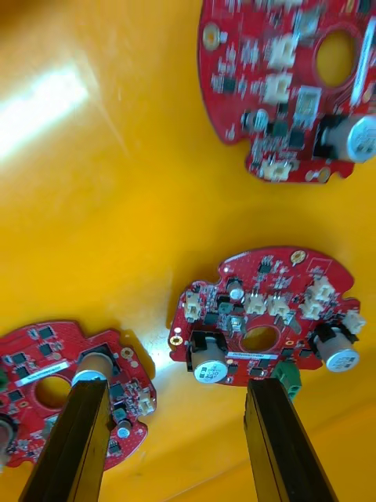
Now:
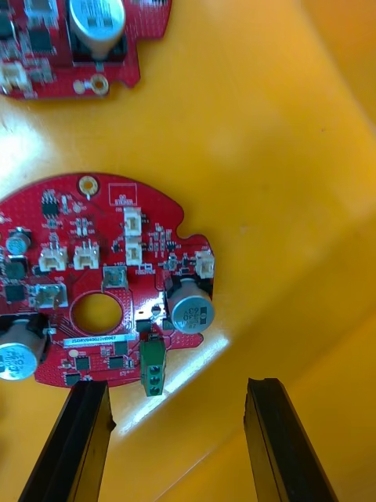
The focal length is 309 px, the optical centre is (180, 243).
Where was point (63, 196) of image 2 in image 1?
[277, 261]
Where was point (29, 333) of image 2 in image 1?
[220, 350]
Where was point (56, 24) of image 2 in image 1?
[311, 125]
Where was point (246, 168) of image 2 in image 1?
out of view
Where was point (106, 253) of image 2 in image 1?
[287, 302]
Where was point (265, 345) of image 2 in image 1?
[360, 374]
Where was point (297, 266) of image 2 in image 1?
out of view
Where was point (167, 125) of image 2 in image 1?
[354, 205]
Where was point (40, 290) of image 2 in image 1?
[229, 319]
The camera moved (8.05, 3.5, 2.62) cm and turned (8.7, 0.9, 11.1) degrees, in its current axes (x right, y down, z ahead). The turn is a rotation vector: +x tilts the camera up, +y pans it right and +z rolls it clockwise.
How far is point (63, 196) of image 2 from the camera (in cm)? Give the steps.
Match in image 1: (277, 261)
Lens distortion: small
With the camera's turn undone = (277, 261) rotated by (-8.7, -0.9, -11.1) degrees = (279, 289)
Parallax in x = 279 − 63 = 216 px
Pixels from centre = 279 − 180 = 99 px
Depth = (focal length × move right − pixels from centre × move ahead) ÷ parallax = (309 × 8.05 − 99 × 2.62) ÷ 216 = (2487.45 − 259.38) ÷ 216 = 2228.07 ÷ 216 = 10.3 cm
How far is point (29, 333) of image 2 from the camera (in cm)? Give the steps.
Match in image 1: (220, 350)
Lens distortion: small
With the camera's turn undone = (220, 350) rotated by (-8.7, -0.9, -11.1) degrees = (243, 395)
Parallax in x = 243 − 29 = 214 px
Pixels from centre = 243 − 180 = 63 px
Depth = (focal length × move right − pixels from centre × move ahead) ÷ parallax = (309 × 8.05 − 63 × 2.62) ÷ 214 = (2487.45 − 165.06) ÷ 214 = 2322.39 ÷ 214 = 10.9 cm
